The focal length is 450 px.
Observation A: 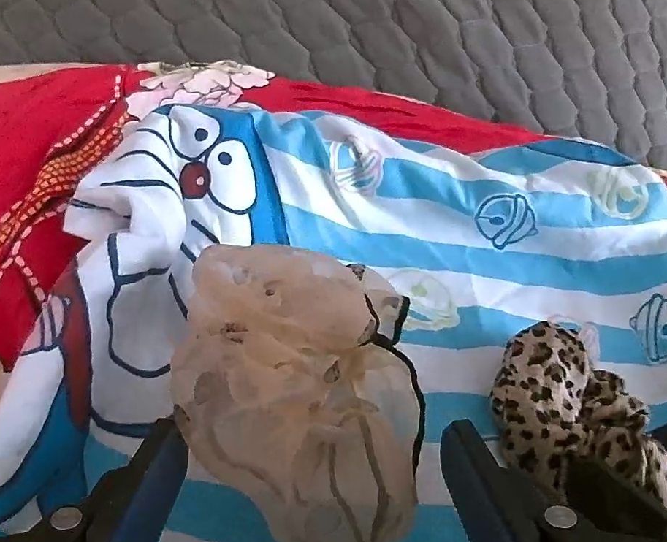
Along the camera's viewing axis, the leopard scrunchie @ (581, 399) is 15.1 cm out.
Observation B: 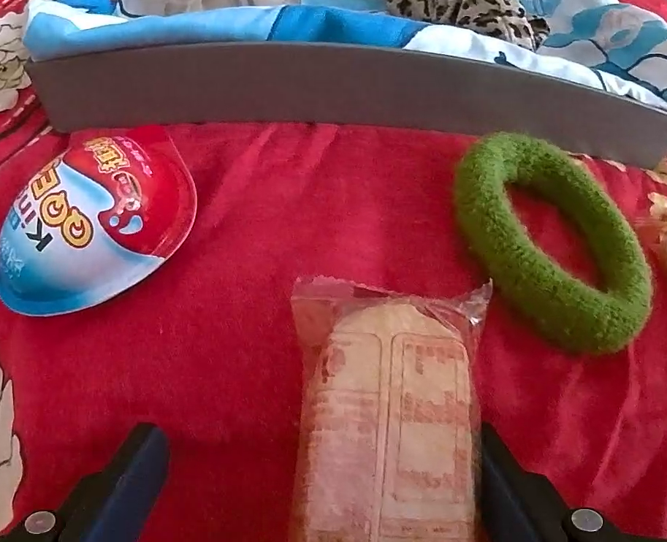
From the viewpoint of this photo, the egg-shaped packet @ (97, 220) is 10.8 cm away.
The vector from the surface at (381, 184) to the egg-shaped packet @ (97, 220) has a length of 9.5 cm.
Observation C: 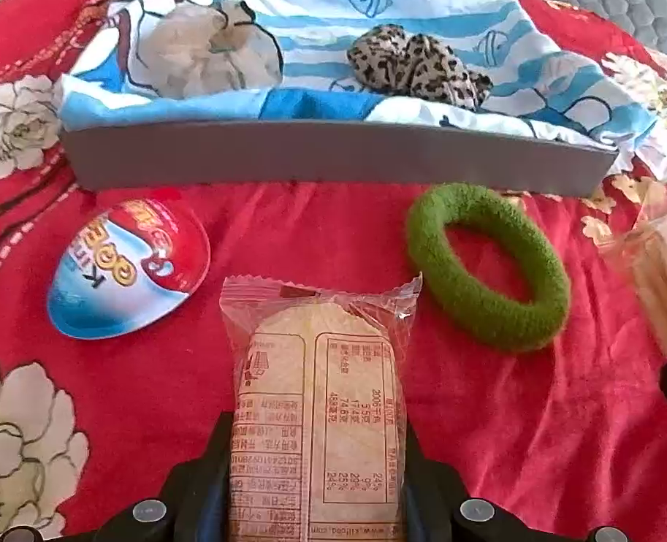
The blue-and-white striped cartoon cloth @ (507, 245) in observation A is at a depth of 22.9 cm.
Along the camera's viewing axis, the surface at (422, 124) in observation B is 17.5 cm out.
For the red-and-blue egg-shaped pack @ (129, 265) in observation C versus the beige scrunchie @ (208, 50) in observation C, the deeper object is the beige scrunchie.
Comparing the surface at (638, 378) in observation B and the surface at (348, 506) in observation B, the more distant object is the surface at (638, 378) in observation B.
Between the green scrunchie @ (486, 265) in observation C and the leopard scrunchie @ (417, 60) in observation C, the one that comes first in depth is the green scrunchie.
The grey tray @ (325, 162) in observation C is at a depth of 21.3 cm.
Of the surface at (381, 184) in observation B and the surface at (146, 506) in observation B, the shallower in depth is the surface at (146, 506) in observation B.
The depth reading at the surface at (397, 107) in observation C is 20.1 cm.
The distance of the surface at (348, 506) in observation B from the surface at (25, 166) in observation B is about 17.5 cm.
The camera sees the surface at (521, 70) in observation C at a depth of 28.4 cm.
